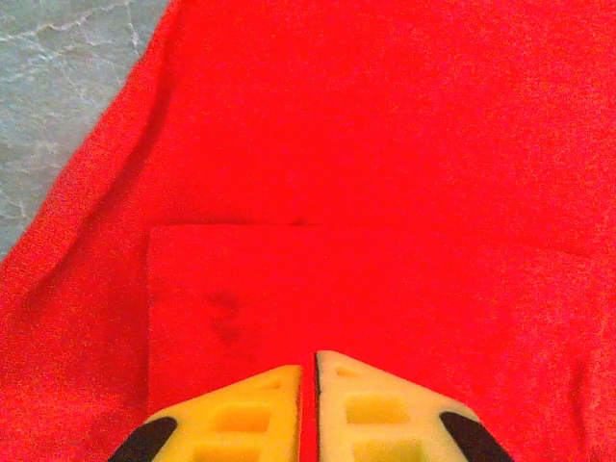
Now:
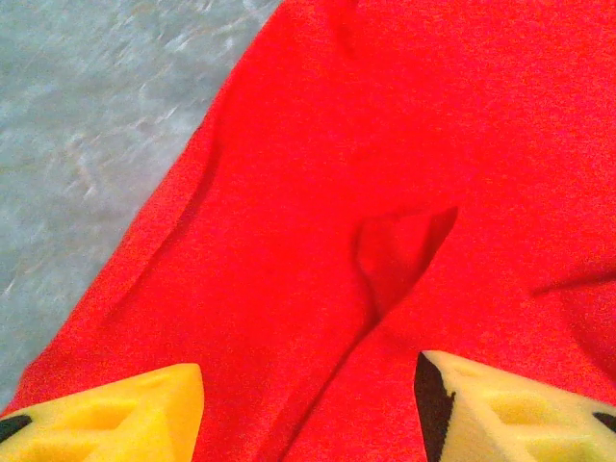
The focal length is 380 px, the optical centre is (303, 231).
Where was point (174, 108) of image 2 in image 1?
[86, 13]
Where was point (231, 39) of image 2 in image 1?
out of view
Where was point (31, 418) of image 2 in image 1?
on the gripper
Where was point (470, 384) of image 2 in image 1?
on the gripper
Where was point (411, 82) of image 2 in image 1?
out of view
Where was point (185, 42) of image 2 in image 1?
out of view
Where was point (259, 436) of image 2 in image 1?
hidden
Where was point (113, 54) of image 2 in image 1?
out of view
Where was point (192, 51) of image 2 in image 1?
out of view
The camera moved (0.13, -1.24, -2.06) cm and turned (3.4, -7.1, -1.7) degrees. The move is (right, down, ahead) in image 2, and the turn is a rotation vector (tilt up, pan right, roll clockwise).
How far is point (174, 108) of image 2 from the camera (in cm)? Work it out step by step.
Same point in image 1: (86, 13)
Lens distortion: small
Without the rotation = (86, 13) rotated by (-3.4, 7.1, 1.7) degrees = (156, 48)
Parallax in y = 48 − 108 = -60 px
Pixels from centre = 48 − 231 = -183 px
Depth = (focal length × move down − pixels from centre × move ahead) ÷ parallax = (380 × (-1.24) − (-183) × (-2.06)) ÷ (-60) = (-471.2 − 376.98) ÷ (-60) = -848.18 ÷ (-60) = 14.1 cm
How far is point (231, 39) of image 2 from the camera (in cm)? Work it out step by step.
Same point in image 1: out of view, so can't triangulate
Estimated depth ≈ 13.7 cm
